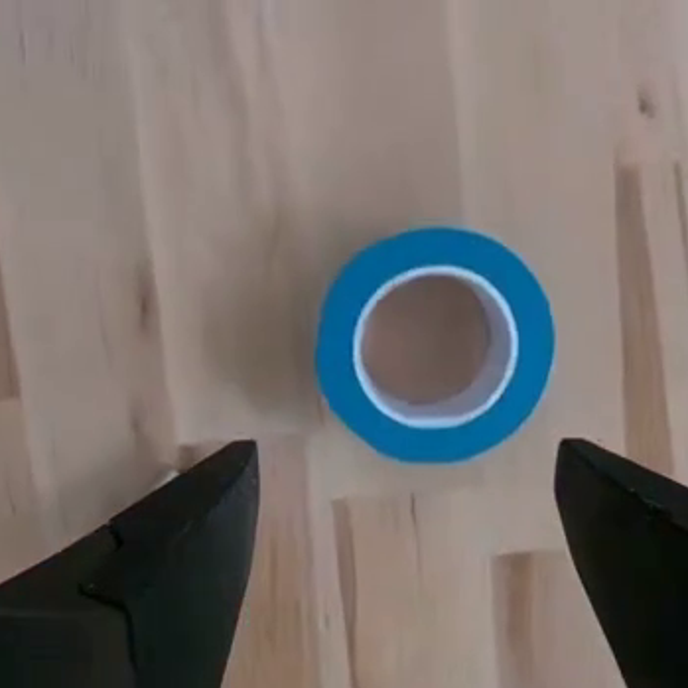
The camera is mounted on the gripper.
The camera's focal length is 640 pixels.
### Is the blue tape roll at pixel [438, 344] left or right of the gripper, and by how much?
right by 0.013 metres

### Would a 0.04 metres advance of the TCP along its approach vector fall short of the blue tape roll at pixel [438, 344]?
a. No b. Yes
b. Yes

